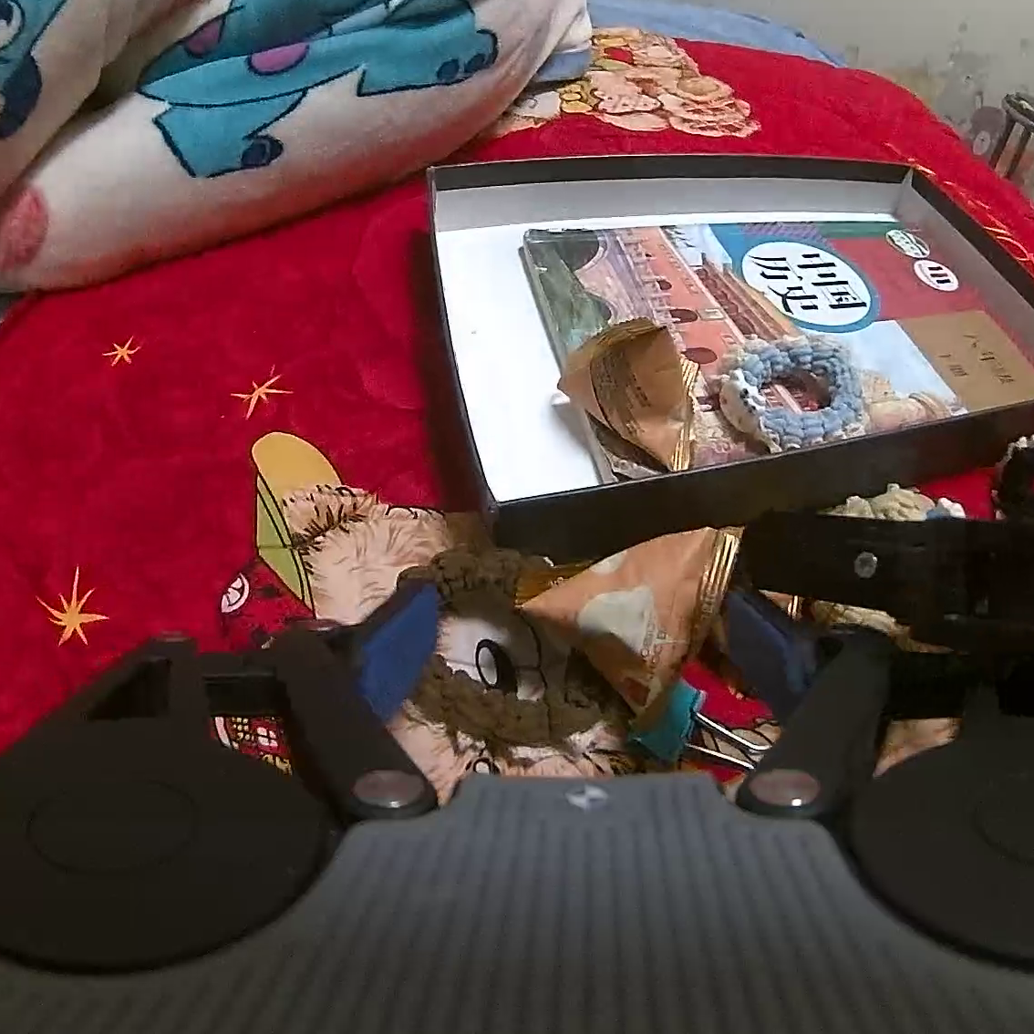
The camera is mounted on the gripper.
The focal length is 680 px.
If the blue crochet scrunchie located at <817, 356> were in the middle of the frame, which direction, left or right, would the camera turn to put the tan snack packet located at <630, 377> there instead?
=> Left.
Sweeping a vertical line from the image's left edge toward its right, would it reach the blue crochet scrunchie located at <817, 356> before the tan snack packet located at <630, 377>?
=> No.
